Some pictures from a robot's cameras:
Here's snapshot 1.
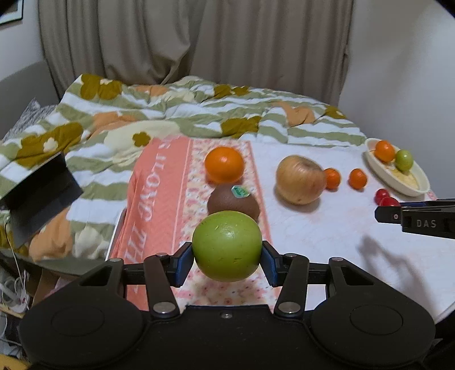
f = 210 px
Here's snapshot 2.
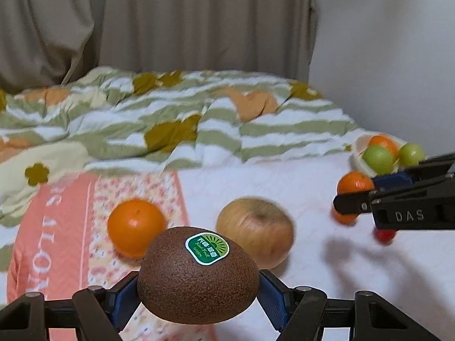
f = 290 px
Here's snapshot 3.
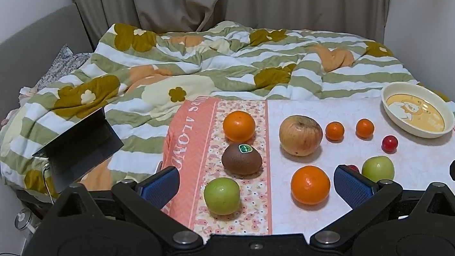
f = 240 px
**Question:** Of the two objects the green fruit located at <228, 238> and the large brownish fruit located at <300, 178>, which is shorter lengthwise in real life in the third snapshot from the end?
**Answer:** The green fruit

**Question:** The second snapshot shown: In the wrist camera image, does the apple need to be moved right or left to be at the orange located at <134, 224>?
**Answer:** Left

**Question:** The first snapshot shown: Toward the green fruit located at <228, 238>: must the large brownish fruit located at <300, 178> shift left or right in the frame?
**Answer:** Left

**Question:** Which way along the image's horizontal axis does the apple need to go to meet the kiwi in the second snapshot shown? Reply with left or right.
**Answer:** Left

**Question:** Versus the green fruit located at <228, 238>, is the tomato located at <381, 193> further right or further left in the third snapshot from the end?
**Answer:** Right

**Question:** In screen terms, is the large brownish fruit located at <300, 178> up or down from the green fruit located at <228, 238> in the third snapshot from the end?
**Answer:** Up

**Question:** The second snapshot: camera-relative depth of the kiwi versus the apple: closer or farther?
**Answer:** Closer

